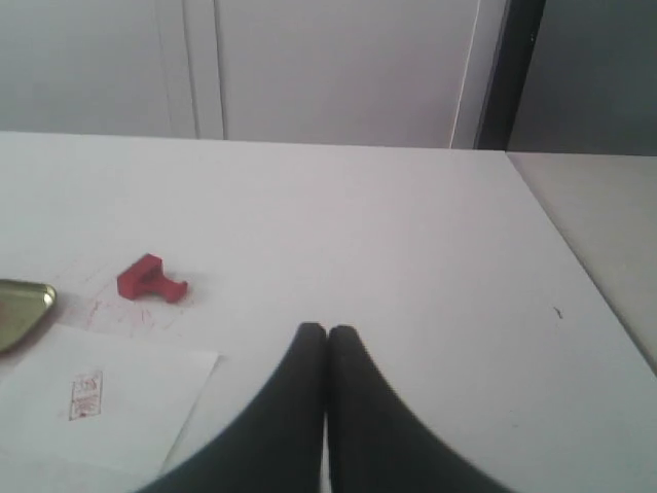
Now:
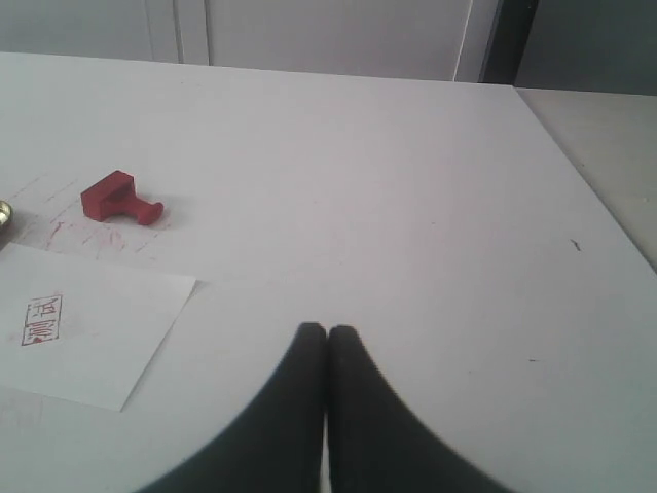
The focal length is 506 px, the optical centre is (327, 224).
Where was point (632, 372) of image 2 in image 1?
[605, 435]
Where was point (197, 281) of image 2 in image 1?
[220, 356]
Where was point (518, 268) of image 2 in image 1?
[505, 336]
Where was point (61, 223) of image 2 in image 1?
[98, 303]
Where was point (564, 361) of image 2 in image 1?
[544, 427]
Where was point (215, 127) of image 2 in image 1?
[231, 202]
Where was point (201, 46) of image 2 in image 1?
[216, 119]
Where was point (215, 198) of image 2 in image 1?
[233, 273]
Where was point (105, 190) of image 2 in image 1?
[137, 272]
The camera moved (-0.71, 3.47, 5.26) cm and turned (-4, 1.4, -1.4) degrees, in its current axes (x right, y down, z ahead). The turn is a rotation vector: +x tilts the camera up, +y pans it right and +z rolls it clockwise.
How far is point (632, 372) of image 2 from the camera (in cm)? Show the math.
In image 1: (605, 435)
Lens distortion: small
Corrected for the turn = (605, 435) rotated by (4, -1.4, 1.4) degrees = (578, 399)
Disparity in x = 578 - 632 = -54 px
Pixels from centre = 578 - 327 = 251 px
Depth = (focal length * move right - pixels from centre * move ahead) / disparity = (506 * (-0.71) - 251 * 5.26) / (-54) = (-359.26 - 1320.26) / (-54) = -1679.52 / (-54) = 31.1 cm
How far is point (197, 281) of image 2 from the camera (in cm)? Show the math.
In image 1: (220, 356)
Lens distortion: small
Corrected for the turn = (220, 356) rotated by (4, -1.4, 1.4) degrees = (206, 317)
Disparity in y = 317 - 281 = 36 px
Pixels from centre = 317 - 224 = 93 px
Depth = (focal length * move down - pixels from centre * move ahead) / disparity = (506 * 3.47 - 93 * 5.26) / 36 = (1755.82 - 489.18) / 36 = 1266.64 / 36 = 35.2 cm
